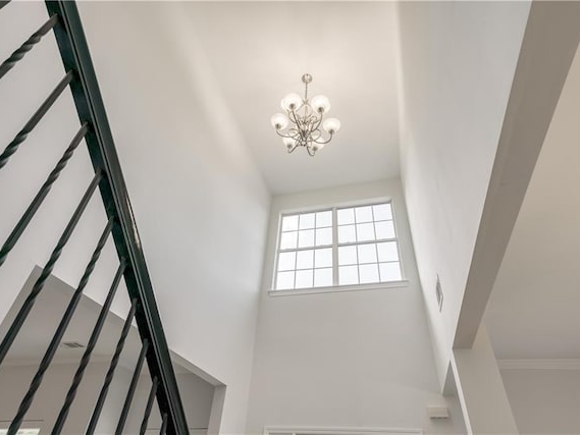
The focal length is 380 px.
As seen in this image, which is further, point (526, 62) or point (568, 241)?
point (568, 241)

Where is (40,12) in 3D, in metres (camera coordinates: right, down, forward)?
(-1.40, -1.15, 2.11)

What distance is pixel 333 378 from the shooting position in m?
4.38

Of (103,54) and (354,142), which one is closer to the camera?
(103,54)

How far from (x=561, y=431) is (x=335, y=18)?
5.18m

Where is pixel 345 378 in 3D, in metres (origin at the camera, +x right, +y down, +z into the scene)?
(0.64, 1.86, 4.35)

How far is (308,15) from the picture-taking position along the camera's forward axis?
158 inches

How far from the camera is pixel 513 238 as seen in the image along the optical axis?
281 centimetres

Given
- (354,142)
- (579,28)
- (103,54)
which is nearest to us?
(579,28)

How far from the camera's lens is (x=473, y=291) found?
2194 millimetres

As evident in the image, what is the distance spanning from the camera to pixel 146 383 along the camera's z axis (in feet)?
14.4

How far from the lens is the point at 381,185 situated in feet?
20.0

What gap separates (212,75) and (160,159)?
1866 mm

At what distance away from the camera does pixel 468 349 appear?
289 centimetres

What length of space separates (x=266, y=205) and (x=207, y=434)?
3497mm

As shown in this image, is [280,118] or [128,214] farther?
[280,118]

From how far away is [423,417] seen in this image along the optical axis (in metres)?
3.91

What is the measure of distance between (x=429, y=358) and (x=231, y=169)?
3313 millimetres

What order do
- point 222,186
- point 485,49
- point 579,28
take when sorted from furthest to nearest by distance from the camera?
1. point 222,186
2. point 485,49
3. point 579,28

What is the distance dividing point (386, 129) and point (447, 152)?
314cm

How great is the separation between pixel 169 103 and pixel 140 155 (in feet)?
2.86

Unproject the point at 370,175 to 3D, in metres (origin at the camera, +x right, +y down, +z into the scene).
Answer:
(1.30, -0.68, 6.09)

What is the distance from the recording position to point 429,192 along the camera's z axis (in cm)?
323
